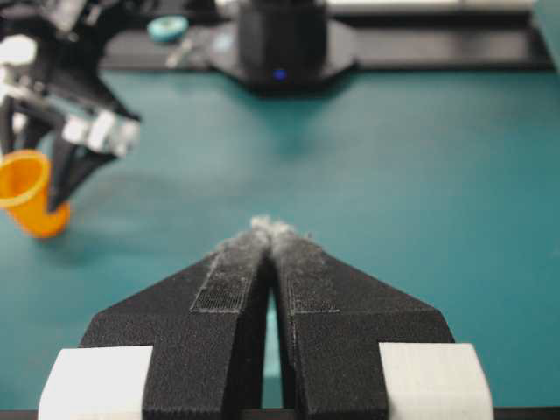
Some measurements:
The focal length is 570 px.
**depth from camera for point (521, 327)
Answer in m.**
Approximately 0.393 meters

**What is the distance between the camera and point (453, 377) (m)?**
Approximately 0.078 meters

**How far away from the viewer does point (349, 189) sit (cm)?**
Approximately 50.3 centimeters

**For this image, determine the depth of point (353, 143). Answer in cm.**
Approximately 55.4 centimeters

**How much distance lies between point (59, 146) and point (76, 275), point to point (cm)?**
Approximately 9.8 centimeters

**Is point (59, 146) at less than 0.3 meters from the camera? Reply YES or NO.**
NO

